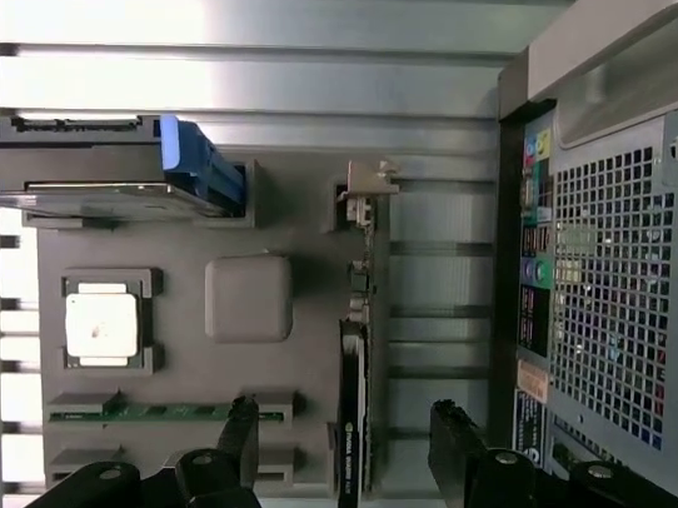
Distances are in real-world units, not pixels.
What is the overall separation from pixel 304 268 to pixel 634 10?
0.668 feet

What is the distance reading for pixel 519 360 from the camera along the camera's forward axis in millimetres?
296

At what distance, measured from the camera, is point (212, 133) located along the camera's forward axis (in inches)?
12.16

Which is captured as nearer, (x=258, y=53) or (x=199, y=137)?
(x=199, y=137)

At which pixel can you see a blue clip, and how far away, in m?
(203,165), 0.163 m

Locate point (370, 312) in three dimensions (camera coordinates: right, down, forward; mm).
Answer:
(15, 27, 229)

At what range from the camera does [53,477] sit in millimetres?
277

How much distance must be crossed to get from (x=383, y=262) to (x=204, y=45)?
175 millimetres

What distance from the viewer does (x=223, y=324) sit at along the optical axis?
16.4 centimetres

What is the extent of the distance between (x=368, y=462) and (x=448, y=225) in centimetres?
15.3

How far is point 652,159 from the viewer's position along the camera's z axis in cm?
18.5

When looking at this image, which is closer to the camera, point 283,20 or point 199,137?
point 199,137

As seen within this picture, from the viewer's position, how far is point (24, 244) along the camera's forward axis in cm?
30.5

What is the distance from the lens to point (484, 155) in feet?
1.03

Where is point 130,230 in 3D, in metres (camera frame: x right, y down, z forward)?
(-0.128, -0.014, 0.299)

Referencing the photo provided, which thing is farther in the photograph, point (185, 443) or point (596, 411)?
point (185, 443)

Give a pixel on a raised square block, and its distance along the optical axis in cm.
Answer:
[248,297], 16.5 cm

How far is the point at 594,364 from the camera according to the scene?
0.729ft

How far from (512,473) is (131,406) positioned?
0.851ft
